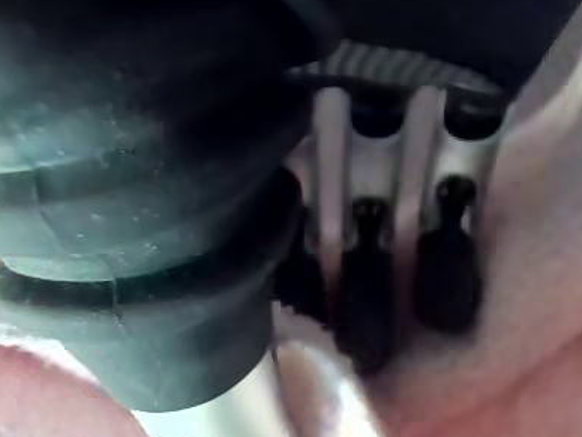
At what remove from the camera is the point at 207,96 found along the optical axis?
6.8 cm

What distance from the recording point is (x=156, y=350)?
6.5cm

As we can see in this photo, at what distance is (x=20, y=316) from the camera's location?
70mm

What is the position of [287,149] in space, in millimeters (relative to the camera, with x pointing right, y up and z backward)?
(0, 11, -75)

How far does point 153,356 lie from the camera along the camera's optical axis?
0.214 feet

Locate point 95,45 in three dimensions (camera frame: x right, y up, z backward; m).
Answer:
(-0.022, 0.019, -0.056)

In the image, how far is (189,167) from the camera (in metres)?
0.067

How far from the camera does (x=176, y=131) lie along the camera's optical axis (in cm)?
6.5

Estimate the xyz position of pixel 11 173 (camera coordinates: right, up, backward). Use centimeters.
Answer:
(-3.6, 0.6, -6.4)

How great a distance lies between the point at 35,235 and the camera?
66 millimetres

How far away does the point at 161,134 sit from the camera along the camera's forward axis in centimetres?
6.4

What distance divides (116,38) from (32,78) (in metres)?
0.010

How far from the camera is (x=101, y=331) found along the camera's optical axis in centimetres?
6.6

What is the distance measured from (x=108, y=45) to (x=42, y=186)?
2.0 centimetres
